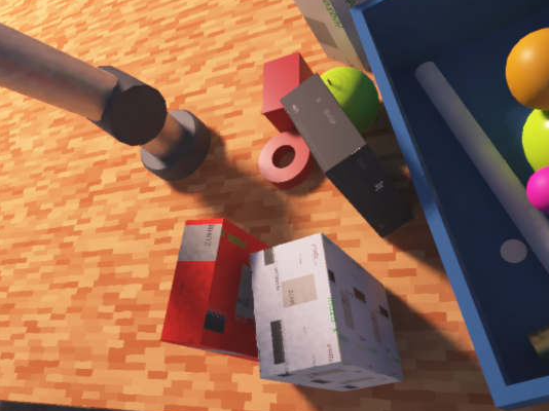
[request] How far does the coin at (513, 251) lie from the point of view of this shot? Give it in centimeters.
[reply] Approx. 44.0 centimeters
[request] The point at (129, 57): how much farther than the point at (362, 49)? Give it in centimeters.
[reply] Approx. 27.3 centimeters
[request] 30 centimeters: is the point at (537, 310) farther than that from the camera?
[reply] Yes
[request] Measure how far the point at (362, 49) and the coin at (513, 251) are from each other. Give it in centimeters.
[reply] Approx. 28.7 centimeters
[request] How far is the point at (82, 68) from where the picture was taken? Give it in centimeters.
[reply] Approx. 53.0 centimeters
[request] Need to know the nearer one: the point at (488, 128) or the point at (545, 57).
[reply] The point at (545, 57)
